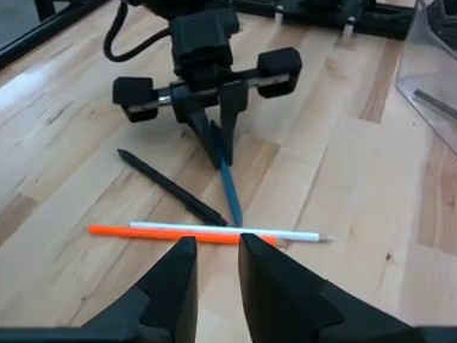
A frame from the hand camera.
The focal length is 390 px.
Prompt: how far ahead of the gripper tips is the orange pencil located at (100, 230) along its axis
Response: For the fingertips to be even with the orange pencil located at (100, 230), the arm must advance 0.208 m.

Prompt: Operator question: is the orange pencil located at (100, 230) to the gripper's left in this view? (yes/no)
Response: yes

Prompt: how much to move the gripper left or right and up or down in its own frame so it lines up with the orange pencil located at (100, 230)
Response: The alignment correction needed for the orange pencil located at (100, 230) in the tool frame is 0.080 m to the left and 0.098 m down.

